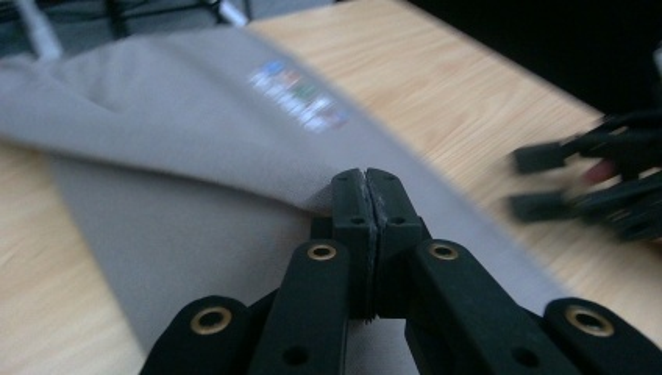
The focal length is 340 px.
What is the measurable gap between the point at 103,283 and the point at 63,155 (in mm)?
112

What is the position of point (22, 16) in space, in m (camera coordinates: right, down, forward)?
(-1.222, -0.679, 1.338)

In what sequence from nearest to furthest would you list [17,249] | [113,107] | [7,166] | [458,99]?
[17,249] → [7,166] → [113,107] → [458,99]

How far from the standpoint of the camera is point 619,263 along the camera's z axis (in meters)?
0.241

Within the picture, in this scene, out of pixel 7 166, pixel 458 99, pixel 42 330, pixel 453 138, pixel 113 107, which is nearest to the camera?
pixel 42 330

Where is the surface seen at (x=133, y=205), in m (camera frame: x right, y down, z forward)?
(-0.130, 0.012, 0.222)

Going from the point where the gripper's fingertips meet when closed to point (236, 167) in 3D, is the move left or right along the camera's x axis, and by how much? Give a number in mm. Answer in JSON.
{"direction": "left", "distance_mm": 68}

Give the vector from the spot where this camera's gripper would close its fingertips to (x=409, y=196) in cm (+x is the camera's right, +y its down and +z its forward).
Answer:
(5.1, -0.1, 14.6)

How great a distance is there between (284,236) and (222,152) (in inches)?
2.64

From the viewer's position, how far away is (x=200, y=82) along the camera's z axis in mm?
308

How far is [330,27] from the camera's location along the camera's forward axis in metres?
0.418

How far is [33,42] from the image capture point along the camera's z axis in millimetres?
1304

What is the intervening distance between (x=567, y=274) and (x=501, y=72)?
26.0cm

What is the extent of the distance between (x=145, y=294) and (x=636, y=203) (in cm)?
28.9

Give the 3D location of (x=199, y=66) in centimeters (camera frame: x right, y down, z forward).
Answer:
(-12.7, -11.6, 32.4)

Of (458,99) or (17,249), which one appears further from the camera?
(458,99)

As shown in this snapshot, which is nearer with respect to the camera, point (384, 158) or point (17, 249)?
point (17, 249)

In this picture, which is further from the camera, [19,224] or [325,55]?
[325,55]

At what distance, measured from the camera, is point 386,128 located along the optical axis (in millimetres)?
307

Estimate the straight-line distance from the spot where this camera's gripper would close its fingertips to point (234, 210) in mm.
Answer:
136

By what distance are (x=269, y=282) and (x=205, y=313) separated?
14.4 cm

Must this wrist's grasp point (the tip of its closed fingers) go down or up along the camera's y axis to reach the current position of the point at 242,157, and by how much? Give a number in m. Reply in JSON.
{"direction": "up", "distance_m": 0.027}

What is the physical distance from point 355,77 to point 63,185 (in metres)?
0.268

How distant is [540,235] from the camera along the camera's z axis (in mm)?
250

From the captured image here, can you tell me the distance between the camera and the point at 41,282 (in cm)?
18.7

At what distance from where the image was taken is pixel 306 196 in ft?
0.651

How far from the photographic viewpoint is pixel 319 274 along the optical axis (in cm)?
6.6
